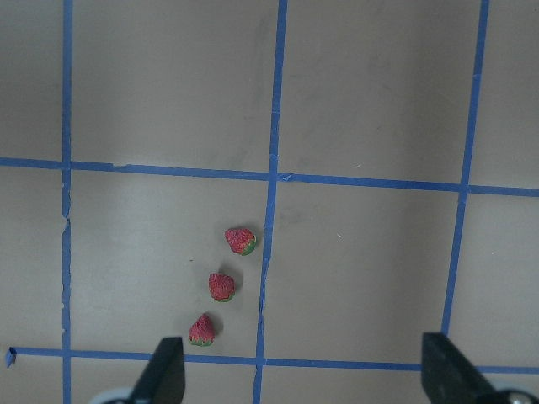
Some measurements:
[request] What lateral offset do the fingertips have to make up to be aligned with the strawberry seen at (242, 240)? In centimetres, please.
[reply] 4.8 left
[request] The strawberry seen at (242, 240): still ahead of the fingertips after they advance 22 cm in the direction they face? (yes/no)
[reply] yes
